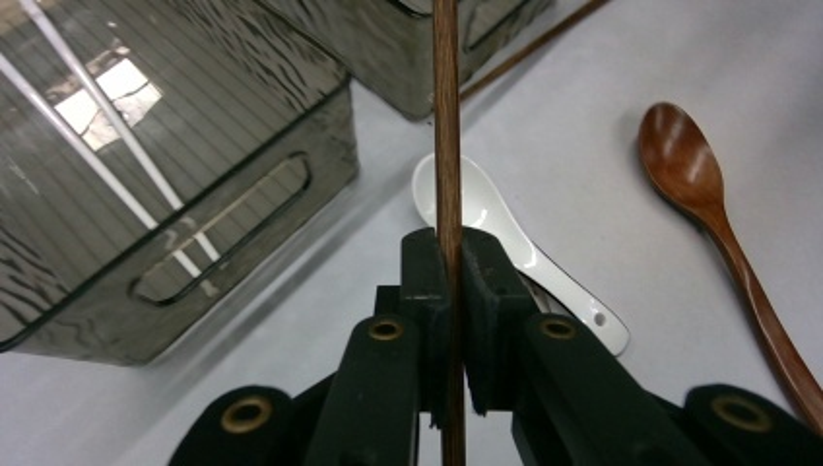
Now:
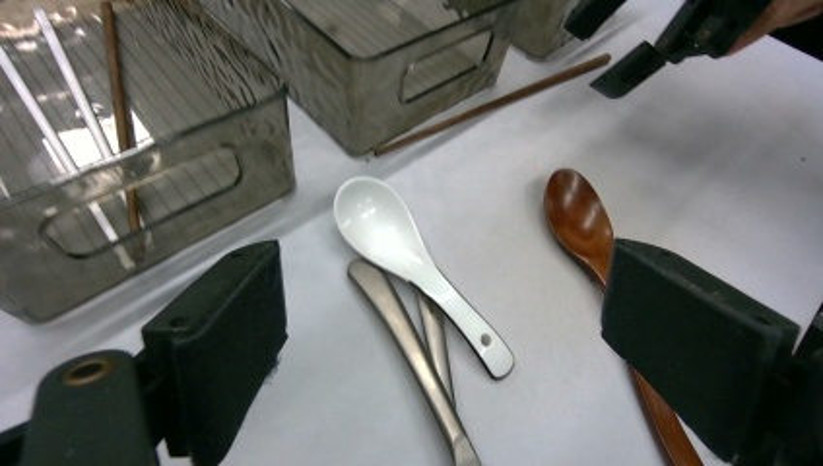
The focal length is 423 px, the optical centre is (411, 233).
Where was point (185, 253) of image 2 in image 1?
[263, 264]
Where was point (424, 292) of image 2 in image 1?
[523, 273]
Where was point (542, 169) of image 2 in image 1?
[628, 103]
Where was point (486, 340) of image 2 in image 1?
[600, 320]
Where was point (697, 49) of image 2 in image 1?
out of view
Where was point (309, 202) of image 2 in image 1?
[379, 185]
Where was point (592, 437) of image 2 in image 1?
hidden
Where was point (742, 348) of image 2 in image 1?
on the gripper
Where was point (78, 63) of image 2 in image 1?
[84, 53]
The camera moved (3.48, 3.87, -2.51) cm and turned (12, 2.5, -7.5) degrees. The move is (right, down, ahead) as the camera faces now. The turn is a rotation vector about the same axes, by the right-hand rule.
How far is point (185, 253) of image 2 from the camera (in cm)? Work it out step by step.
In image 1: (263, 264)
Lens distortion: small
With the camera's turn undone = (263, 264) rotated by (-12, -2.5, 7.5) degrees = (228, 335)
Shift in y = 335 - 253 = 82 px
Pixels from centre = 335 - 233 = 102 px
Depth = (focal length * move down - pixels from centre * move ahead) / shift = (423 * 3.87 - 102 * (-2.51)) / 82 = (1637.01 - (-256.02)) / 82 = 1893.03 / 82 = 23.1 cm
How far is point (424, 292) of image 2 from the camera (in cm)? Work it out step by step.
In image 1: (523, 273)
Lens distortion: small
With the camera's turn undone = (523, 273) rotated by (-12, -2.5, 7.5) degrees = (496, 378)
Shift in y = 378 - 292 = 86 px
Pixels from centre = 378 - 233 = 145 px
Depth = (focal length * move down - pixels from centre * move ahead) / shift = (423 * 3.87 - 145 * (-2.51)) / 86 = (1637.01 - (-363.95)) / 86 = 2000.96 / 86 = 23.3 cm
